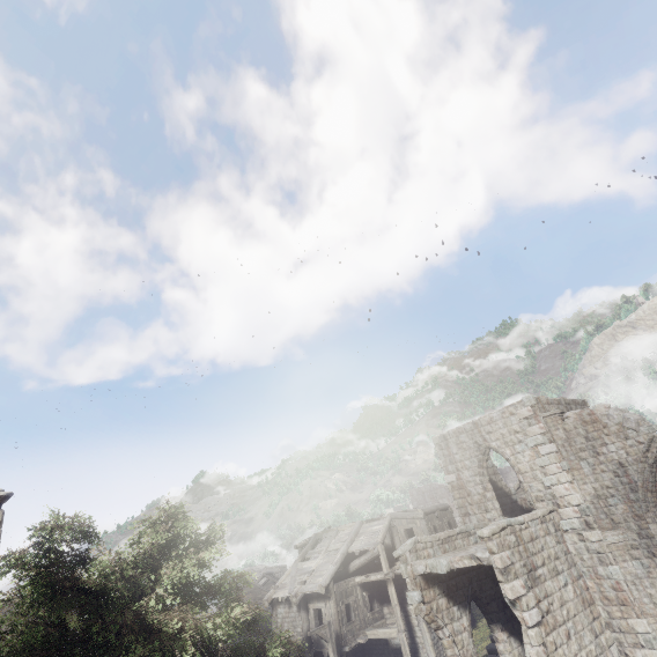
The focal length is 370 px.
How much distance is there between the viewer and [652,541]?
13.3m

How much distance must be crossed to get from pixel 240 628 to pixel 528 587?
999cm

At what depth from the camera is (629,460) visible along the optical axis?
1421 centimetres

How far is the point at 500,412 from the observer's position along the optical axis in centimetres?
1796

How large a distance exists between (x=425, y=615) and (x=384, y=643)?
1326cm

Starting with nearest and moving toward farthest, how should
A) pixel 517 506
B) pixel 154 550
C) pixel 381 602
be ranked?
pixel 154 550 < pixel 517 506 < pixel 381 602

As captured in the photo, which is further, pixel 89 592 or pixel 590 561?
pixel 590 561

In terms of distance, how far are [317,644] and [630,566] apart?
16.6 meters

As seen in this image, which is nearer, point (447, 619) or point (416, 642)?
point (447, 619)

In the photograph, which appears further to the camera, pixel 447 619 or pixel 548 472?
pixel 548 472

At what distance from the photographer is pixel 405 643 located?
65.2 ft

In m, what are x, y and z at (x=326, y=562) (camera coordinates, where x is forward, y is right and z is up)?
(23.28, -0.15, -15.27)

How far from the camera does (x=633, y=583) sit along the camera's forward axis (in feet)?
43.9

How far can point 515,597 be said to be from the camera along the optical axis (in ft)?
38.2

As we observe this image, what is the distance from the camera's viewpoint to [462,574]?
1506cm

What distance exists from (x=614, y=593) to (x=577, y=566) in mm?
1258

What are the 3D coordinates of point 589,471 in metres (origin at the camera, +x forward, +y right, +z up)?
(15.12, 10.55, -5.88)

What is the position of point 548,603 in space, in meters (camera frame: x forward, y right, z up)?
(12.49, 7.51, -9.46)

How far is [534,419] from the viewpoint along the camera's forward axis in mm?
16659

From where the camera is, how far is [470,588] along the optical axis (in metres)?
14.9

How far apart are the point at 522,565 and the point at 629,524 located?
4717 mm

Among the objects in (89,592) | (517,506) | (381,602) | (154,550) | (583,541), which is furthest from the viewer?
(381,602)

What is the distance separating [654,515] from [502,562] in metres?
6.07
